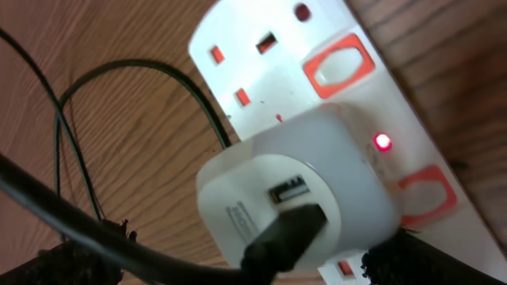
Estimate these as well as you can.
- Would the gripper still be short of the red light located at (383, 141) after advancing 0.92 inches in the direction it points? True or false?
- False
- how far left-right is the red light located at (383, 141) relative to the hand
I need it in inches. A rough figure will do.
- Probably 2 inches to the right.
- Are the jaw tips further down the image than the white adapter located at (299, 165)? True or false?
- True.
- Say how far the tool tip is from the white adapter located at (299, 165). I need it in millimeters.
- That's about 39 millimeters.
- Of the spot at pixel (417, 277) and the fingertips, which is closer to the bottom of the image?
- The spot at pixel (417, 277) is nearer the bottom of the image than the fingertips.
